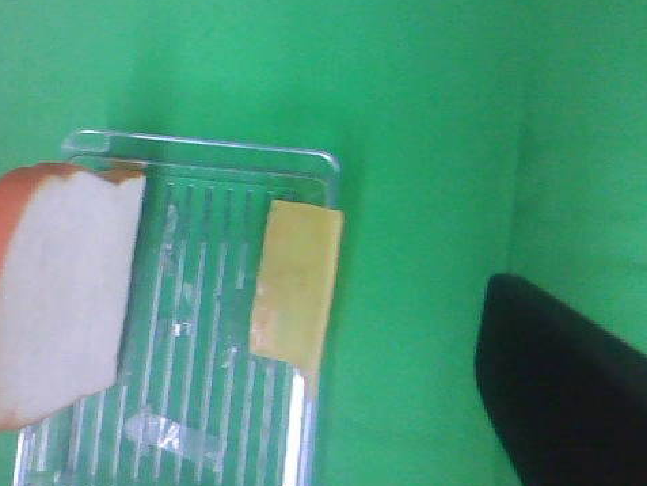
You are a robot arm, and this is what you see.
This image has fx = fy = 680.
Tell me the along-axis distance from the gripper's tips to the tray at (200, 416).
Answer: That'd be 18.3 centimetres.
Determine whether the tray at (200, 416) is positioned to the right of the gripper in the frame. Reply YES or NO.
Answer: NO
